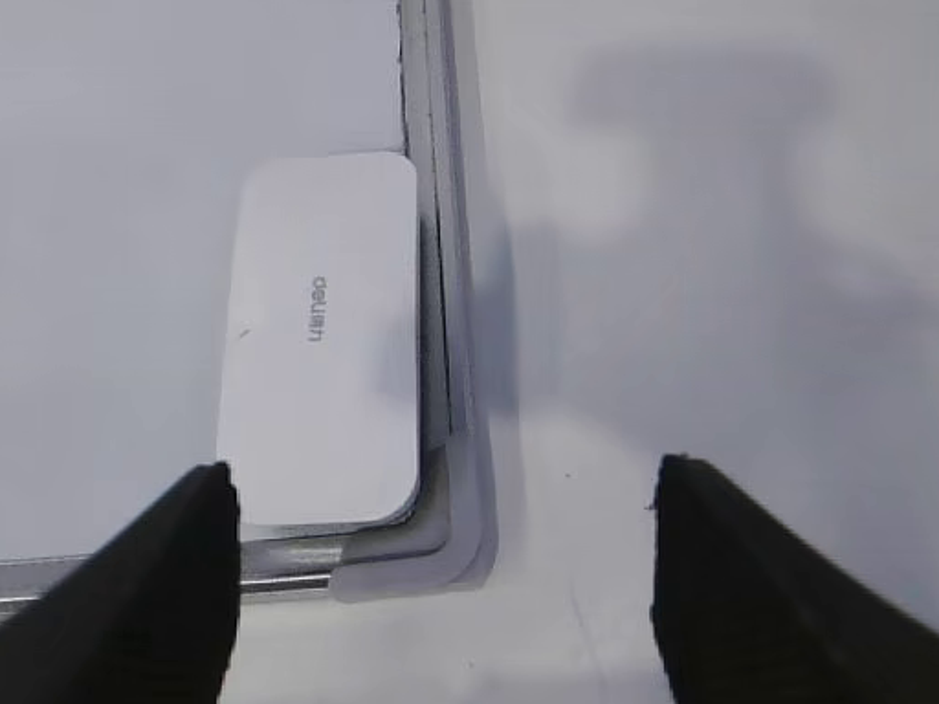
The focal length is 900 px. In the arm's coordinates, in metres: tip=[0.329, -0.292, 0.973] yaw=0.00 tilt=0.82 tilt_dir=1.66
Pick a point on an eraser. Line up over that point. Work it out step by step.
Eraser: at (323, 341)
Going straight down, the gripper lands at: (489, 621)
Error right in the picture ≈ -0.048 m
Error up in the picture ≈ 0.083 m
Picture right, in the arm's axes = (cos(yaw), sin(yaw)) = (cos(0.00), sin(0.00)) = (1.000, 0.000)
Picture up, in the arm's axes = (-sin(yaw), cos(yaw)) = (0.000, 1.000)
Move = error right × picture right + error up × picture up = -0.048 × (1.000, 0.000) + 0.083 × (0.000, 1.000) = (-0.048, 0.083) m
Goal = tip + move = (0.329, -0.292) + (-0.048, 0.083) = (0.281, -0.209) m
Distance to move = √((-0.048)² + 0.083²) = 0.096 m
Lined up already (within 0.02 m)? 0.096 ≥ 0.02, so no
